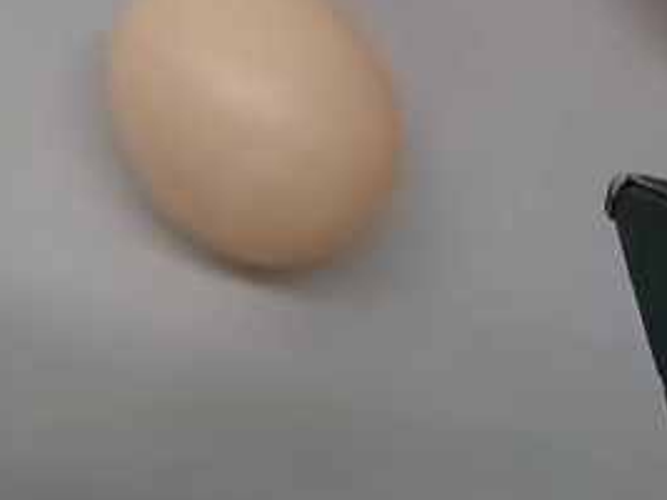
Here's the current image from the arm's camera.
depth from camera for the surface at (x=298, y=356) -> Roughly 14.6cm from the viewpoint.
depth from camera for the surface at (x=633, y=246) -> Roughly 10.3cm from the viewpoint.
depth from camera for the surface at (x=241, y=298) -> Roughly 14.7cm from the viewpoint.
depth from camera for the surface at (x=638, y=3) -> Roughly 18.6cm from the viewpoint.
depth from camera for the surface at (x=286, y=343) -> Roughly 14.7cm from the viewpoint.
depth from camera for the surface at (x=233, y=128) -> Roughly 12.9cm from the viewpoint.
